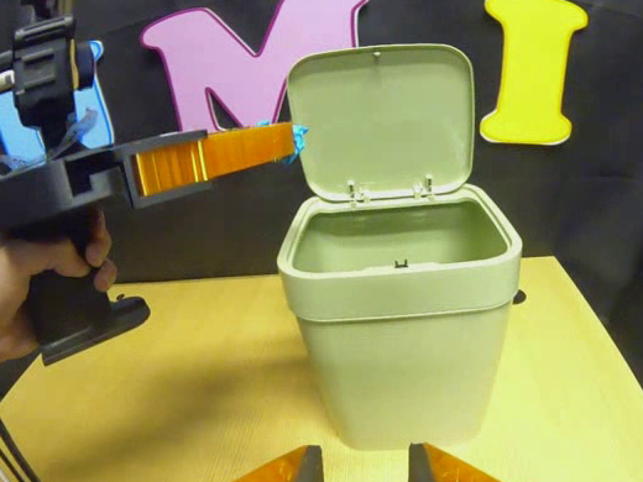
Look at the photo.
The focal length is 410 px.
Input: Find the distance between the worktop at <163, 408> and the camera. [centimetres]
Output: 50.6
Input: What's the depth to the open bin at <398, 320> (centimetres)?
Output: 30.4
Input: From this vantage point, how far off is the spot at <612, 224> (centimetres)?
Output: 63.1
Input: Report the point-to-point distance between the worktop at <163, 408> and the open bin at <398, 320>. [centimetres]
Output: 40.8
